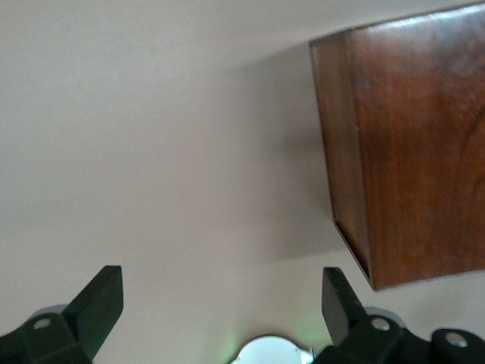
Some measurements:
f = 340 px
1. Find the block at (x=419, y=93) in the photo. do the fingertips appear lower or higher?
lower
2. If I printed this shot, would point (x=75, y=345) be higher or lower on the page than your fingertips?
lower
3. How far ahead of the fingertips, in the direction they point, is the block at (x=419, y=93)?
240 mm
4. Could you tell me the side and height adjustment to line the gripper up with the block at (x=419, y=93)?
214 mm right, 115 mm up
